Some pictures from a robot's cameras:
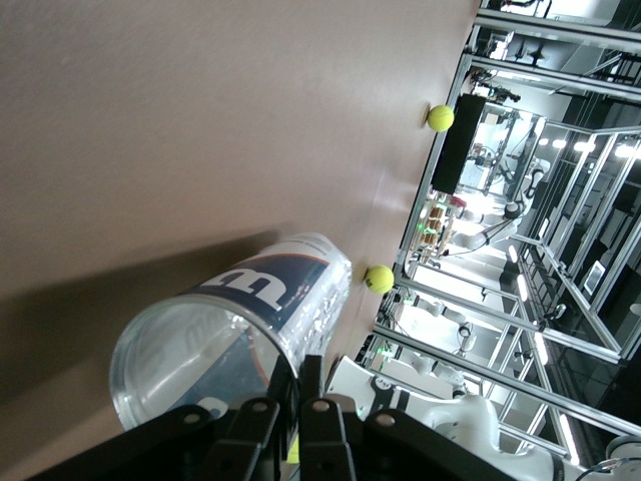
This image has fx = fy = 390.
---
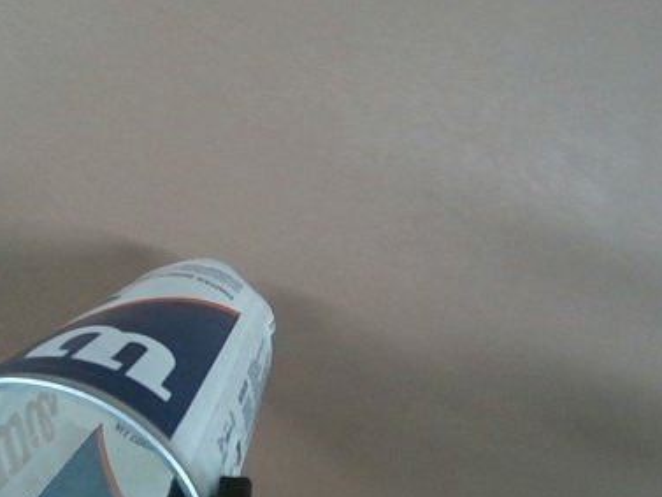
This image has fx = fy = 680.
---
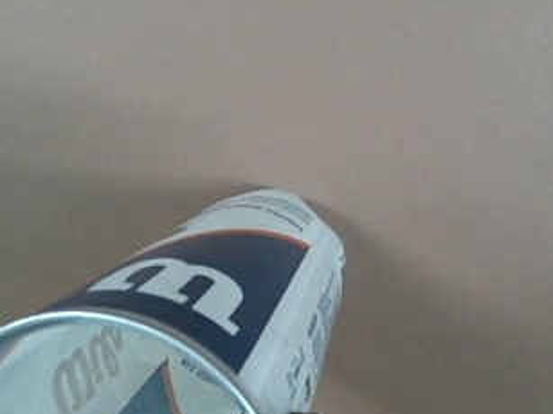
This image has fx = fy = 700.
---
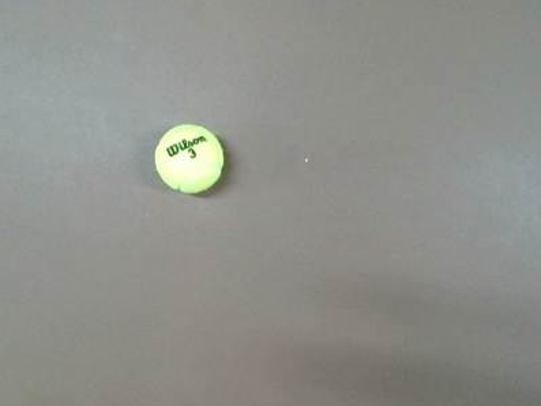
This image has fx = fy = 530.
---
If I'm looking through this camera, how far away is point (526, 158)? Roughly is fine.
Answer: about 23 in
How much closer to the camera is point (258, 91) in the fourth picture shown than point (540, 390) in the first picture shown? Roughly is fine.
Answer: 34 in
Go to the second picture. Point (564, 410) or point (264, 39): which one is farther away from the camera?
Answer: point (564, 410)
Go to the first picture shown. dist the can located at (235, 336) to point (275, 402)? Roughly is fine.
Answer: about 4 in
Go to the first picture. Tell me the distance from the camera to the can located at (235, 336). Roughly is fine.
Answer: about 9 in
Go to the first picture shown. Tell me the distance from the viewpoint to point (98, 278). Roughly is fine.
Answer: about 6 in
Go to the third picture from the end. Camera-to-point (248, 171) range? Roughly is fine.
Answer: about 16 in
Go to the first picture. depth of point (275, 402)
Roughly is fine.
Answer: about 5 in
